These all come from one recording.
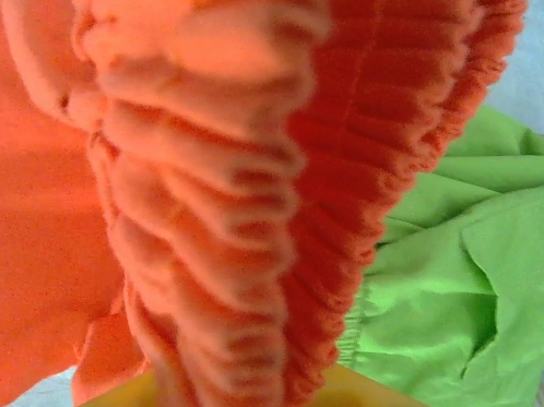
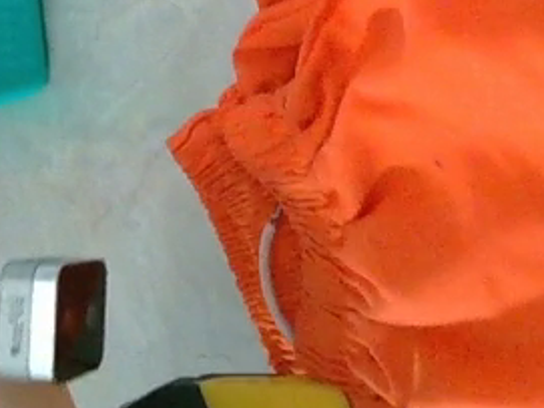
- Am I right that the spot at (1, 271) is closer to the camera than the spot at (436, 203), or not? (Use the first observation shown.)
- yes
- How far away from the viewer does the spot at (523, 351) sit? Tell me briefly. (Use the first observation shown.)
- About 33.8 centimetres.
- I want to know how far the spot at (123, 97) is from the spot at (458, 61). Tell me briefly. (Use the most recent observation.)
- About 30.9 centimetres.
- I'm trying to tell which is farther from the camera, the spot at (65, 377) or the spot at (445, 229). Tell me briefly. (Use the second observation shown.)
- It would be the spot at (65, 377).
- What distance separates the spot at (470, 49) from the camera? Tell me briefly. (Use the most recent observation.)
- Around 19.3 centimetres.
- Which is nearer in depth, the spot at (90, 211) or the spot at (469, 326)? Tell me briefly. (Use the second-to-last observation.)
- The nearer one is the spot at (90, 211).
